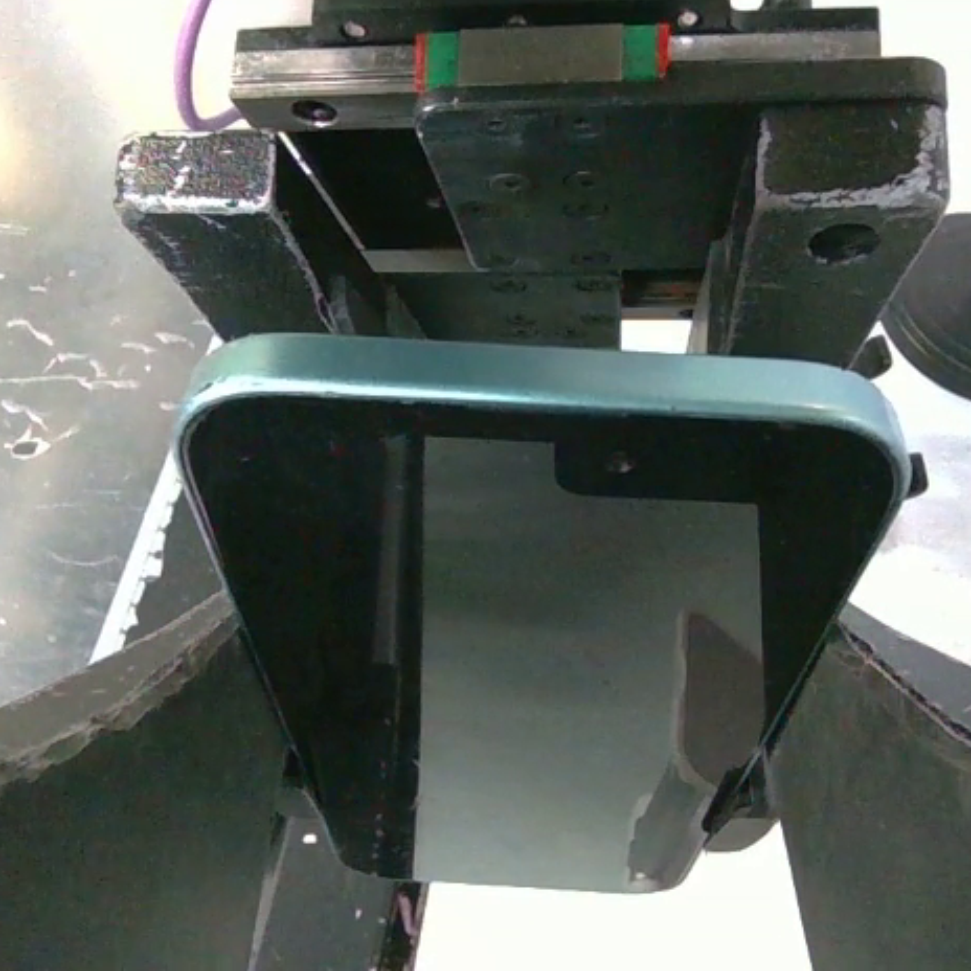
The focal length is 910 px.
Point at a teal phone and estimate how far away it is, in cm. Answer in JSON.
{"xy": [486, 509], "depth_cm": 9.0}
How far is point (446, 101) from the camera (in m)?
0.103
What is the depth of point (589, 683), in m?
0.113
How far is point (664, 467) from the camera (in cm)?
8.4
